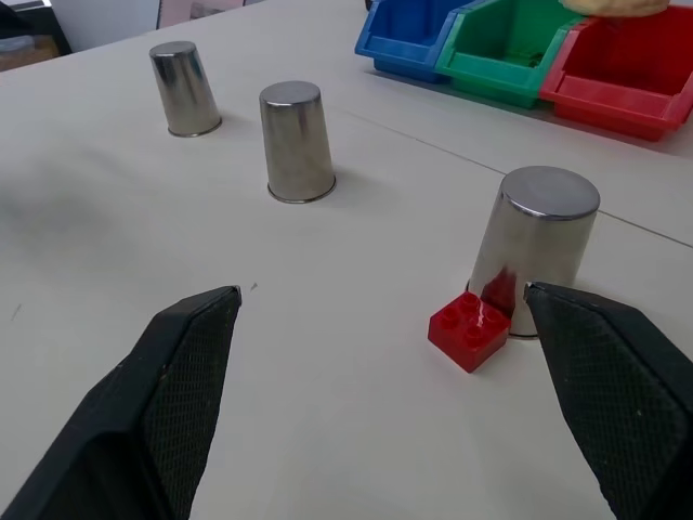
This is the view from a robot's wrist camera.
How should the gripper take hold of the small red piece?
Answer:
Gently, by two opposite sides
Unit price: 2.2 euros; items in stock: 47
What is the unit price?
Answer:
2.2 euros
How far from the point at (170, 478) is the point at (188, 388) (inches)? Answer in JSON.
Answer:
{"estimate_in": 0.5}
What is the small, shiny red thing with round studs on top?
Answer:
A toy building brick
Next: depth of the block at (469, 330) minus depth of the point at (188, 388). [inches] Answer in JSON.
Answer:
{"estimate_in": 5.5}
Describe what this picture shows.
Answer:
A black two-fingered gripper reaches over a white table with three upside-down metal cups, a small red toy brick and some coloured plastic bins at the back.
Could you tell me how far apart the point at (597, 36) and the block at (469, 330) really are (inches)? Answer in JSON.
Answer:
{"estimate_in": 14.3}
